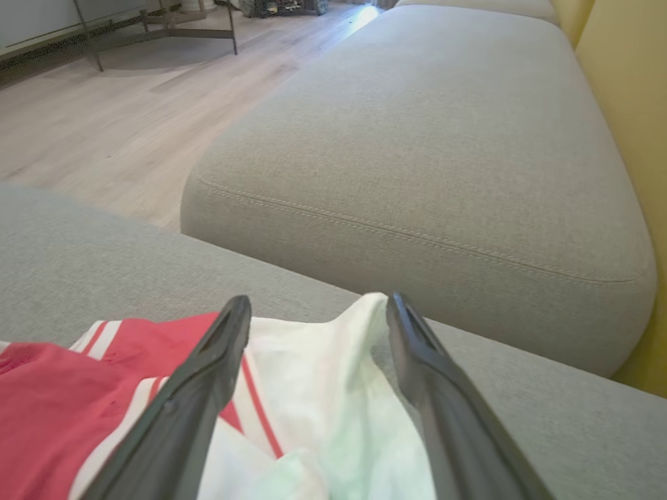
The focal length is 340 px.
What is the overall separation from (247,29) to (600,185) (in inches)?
101.91

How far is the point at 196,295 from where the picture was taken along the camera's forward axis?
0.23 m

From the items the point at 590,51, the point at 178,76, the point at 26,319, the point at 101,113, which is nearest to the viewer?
the point at 26,319

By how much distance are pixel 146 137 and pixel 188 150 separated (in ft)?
0.66

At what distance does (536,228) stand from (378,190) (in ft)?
0.52

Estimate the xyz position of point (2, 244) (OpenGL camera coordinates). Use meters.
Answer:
(-0.280, 0.006, -0.268)

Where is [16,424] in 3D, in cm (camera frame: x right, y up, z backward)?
(-12.5, -6.8, -11.9)

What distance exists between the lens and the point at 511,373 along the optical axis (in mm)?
205

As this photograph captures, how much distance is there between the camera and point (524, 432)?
0.17 m

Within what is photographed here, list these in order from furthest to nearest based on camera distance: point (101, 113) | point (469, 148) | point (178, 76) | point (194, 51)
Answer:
point (194, 51)
point (178, 76)
point (101, 113)
point (469, 148)

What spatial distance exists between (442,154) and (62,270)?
387 mm

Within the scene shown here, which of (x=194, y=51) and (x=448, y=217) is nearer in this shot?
(x=448, y=217)

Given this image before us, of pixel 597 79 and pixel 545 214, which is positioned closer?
pixel 545 214

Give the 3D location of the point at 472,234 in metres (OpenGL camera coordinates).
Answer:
(0.135, 0.015, -0.343)

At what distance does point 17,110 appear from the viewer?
1.41 m

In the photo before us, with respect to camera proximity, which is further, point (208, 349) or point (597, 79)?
point (597, 79)

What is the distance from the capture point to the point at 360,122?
459 mm

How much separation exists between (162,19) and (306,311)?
2.92 meters

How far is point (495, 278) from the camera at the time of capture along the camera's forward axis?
1.100 feet

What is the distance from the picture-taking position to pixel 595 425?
18.1 centimetres

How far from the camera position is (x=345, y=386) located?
0.542ft

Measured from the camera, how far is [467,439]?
6.1 cm

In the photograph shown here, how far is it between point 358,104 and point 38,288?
430 millimetres
